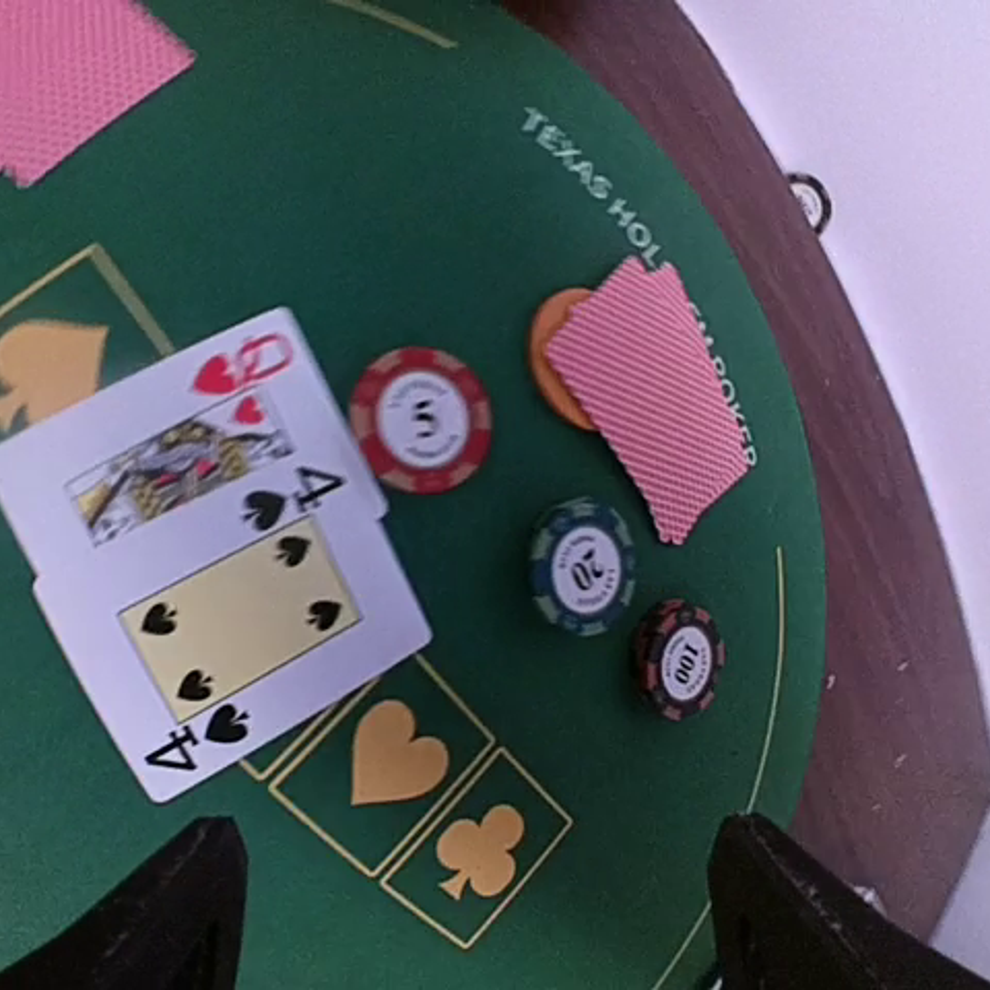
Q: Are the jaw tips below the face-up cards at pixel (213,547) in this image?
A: Yes
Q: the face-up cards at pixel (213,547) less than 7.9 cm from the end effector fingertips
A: No
